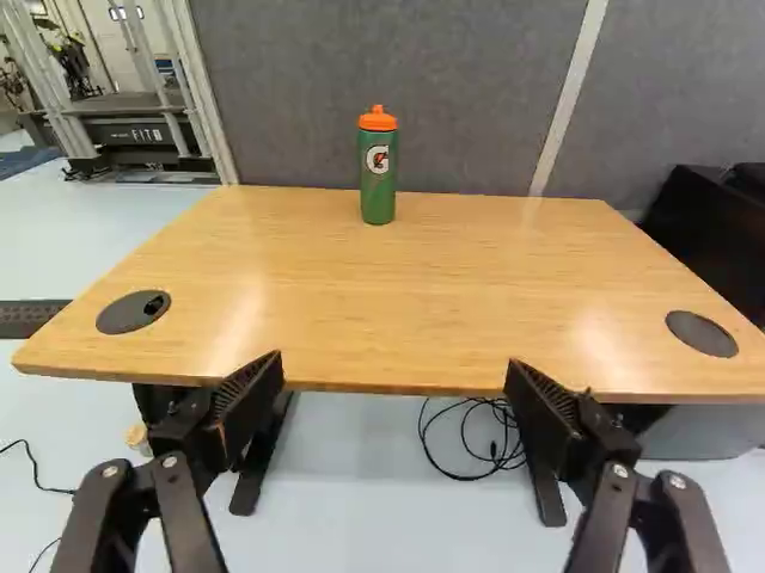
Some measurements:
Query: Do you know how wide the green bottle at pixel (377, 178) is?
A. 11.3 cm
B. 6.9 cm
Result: B.
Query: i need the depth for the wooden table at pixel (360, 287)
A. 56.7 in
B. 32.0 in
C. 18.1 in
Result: C.
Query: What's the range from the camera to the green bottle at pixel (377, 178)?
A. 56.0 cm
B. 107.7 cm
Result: A.
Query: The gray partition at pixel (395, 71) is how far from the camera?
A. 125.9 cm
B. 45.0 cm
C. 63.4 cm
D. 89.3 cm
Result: C.
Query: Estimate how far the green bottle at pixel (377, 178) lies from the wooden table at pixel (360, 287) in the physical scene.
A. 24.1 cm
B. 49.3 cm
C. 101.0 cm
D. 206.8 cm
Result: A.
